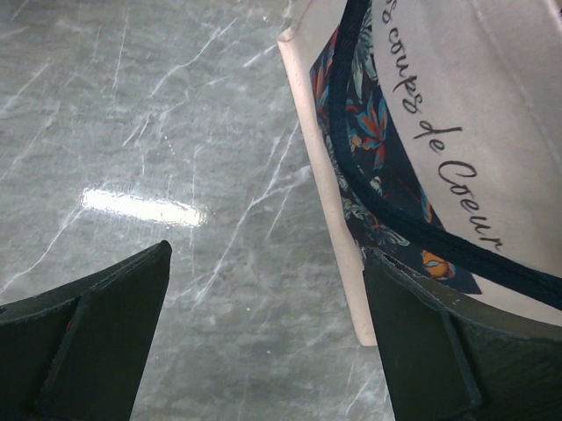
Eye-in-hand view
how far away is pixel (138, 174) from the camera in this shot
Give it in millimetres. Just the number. 321
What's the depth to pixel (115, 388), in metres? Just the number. 0.102
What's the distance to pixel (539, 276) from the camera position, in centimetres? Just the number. 13.2
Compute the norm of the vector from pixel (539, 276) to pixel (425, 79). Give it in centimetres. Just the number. 10.4
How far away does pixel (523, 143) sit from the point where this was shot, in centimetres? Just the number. 13.5
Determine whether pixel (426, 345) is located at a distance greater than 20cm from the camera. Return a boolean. false
